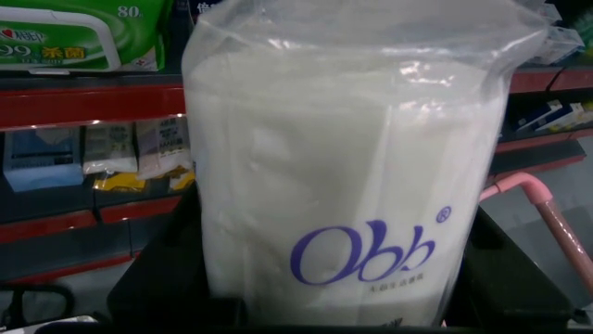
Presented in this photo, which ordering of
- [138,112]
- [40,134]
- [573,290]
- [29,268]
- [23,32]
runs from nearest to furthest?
[23,32]
[138,112]
[40,134]
[29,268]
[573,290]

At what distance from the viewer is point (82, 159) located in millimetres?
614

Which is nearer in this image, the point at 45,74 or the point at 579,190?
the point at 45,74

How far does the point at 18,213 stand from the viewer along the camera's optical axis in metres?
0.582

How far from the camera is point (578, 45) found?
0.564 m

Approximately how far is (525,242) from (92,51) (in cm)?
206.8

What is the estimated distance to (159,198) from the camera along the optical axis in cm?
66.8

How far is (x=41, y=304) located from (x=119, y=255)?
243 millimetres

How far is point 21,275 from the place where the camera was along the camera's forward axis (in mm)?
873

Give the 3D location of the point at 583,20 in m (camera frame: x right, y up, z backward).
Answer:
(0.552, 0.282, -0.566)

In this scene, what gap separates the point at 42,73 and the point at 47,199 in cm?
45.9

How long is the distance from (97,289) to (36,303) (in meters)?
0.152

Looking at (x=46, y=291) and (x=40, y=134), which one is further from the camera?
(x=46, y=291)

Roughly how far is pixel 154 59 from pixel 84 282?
38.57 inches

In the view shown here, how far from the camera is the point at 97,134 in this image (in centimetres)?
63.7

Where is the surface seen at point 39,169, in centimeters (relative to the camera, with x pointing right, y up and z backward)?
(-48.5, 0.0, -57.8)

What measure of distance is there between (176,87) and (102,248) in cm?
87.1

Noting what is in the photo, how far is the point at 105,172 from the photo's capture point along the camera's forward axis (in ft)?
2.093

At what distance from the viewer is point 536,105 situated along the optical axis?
1048 mm

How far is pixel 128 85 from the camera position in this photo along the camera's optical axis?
29.2 centimetres

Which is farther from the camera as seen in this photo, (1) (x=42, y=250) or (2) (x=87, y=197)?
(1) (x=42, y=250)

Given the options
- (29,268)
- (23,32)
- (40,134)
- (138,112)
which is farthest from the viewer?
(29,268)

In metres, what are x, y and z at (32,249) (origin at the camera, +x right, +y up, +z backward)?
(-0.769, -0.236, -0.897)
